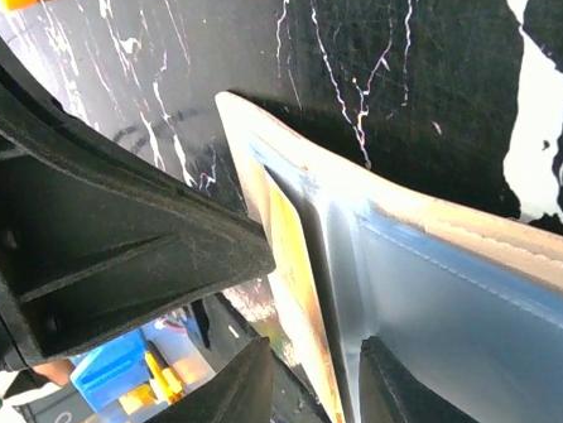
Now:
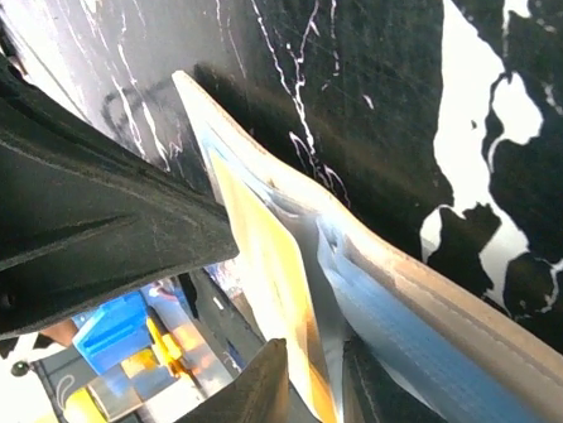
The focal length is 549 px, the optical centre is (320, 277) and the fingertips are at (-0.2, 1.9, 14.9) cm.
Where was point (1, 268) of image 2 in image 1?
[50, 290]
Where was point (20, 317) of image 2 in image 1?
[66, 340]
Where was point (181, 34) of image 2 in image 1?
[231, 72]
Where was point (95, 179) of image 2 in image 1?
[138, 199]
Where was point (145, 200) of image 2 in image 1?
[185, 218]
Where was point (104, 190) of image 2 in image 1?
[145, 210]
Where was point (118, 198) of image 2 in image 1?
[158, 218]
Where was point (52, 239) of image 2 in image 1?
[97, 260]
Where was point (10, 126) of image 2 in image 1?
[60, 150]
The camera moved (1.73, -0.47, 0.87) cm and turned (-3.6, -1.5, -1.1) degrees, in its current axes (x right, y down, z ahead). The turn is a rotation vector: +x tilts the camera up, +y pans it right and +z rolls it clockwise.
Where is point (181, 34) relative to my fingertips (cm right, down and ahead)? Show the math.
Same point in image 1: (231, 72)
Lens distortion: small
With the camera's turn undone = (231, 72) rotated by (3.6, 1.5, 1.1) degrees = (248, 31)
Shift in x = 248 - 181 = 67 px
Pixels from centre = 248 - 320 = -72 px
Depth = (focal length * move right - pixels from centre * move ahead) / shift = (549 * 1.73 - (-72) * 0.87) / 67 = (949.77 - (-62.64)) / 67 = 1012.41 / 67 = 15.1 cm
Right of the camera = (x - centre x) * depth / focal length = (181 - 320) * 15.1 / 549 = -3.8 cm
Down from the camera = (y - centre y) * depth / focal length = (34 - 277) * 15.1 / 549 = -6.7 cm
Offset = (right, down, depth) - fingertips = (-3.8, -6.7, 15.1) - (-0.2, 1.9, 14.9) = (-3.6, -8.6, 0.2) cm
Would the fingertips close on that exact spot? no
